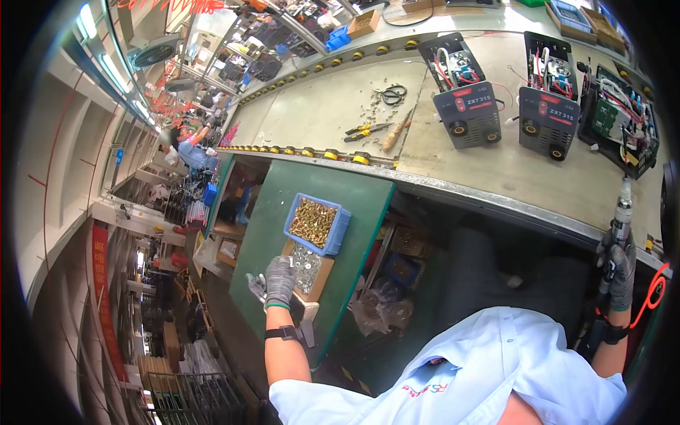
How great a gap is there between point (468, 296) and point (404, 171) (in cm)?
37.9

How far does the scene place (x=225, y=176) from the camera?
1.446 meters

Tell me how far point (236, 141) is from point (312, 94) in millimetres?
1000

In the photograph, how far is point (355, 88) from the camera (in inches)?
33.16

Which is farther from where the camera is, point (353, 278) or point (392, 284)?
point (392, 284)

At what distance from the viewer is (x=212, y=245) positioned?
188.0cm

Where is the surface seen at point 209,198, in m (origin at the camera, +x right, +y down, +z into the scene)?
(-1.028, -0.109, 1.387)

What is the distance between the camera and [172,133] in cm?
161.8

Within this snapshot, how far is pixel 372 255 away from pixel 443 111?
3.443 feet

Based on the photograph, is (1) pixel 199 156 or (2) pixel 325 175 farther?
(1) pixel 199 156

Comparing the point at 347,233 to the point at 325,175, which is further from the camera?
the point at 325,175

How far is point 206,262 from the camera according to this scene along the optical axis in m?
1.849

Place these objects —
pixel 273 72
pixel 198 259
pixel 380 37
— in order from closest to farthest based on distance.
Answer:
pixel 380 37
pixel 273 72
pixel 198 259

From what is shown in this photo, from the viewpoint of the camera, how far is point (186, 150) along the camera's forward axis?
1658mm

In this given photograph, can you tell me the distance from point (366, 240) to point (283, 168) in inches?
20.09

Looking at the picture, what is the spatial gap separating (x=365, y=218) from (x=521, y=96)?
0.453 meters

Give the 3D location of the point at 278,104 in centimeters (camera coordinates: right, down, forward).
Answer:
(-47.8, -75.6, 132.3)

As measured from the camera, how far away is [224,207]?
175.7 centimetres

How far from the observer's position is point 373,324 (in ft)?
3.180

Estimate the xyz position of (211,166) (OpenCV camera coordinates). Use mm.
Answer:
(-1179, -408, 1583)

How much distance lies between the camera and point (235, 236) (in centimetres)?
156.2

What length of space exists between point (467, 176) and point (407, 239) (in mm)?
749

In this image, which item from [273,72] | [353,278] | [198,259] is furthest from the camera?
[198,259]
